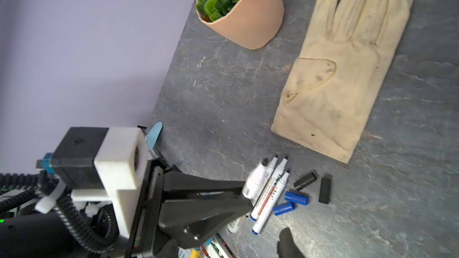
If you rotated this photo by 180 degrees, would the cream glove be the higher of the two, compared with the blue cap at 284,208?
no
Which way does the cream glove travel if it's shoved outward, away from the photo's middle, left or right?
right
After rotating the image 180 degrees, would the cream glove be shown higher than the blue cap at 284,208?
no
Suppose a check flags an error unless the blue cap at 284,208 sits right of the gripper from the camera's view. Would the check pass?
yes
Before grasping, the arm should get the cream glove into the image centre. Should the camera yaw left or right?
right
